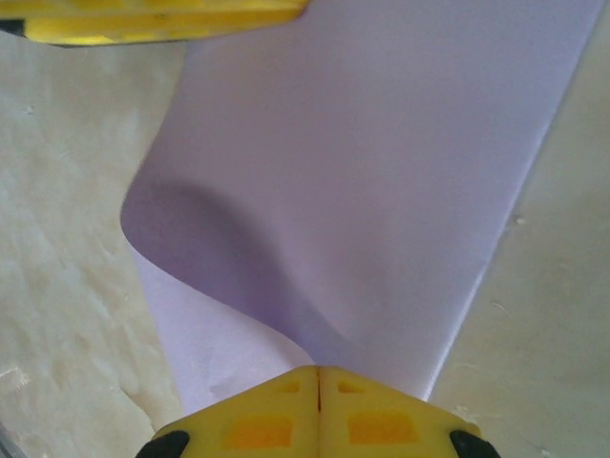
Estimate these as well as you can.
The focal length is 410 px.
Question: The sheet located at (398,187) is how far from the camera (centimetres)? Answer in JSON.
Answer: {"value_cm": 8.9}

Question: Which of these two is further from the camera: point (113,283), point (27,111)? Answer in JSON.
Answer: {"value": "point (27,111)"}

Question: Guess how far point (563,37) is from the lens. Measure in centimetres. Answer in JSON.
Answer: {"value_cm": 7.0}

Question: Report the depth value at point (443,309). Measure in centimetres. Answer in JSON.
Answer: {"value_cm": 8.6}

